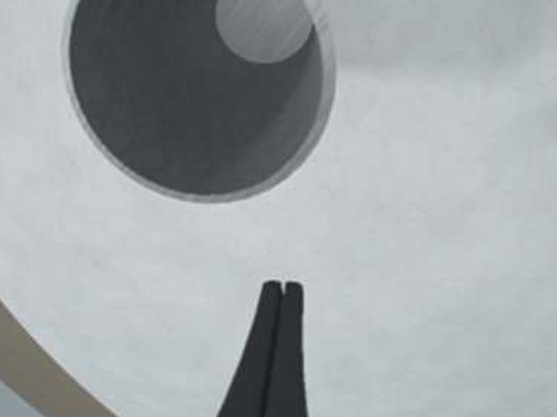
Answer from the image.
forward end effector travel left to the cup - 8.2cm
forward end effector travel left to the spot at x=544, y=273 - 10.5cm
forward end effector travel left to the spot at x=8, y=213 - 12.0cm
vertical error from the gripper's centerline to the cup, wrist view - up by 4.4cm
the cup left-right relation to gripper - left
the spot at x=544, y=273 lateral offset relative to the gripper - right by 17.7cm
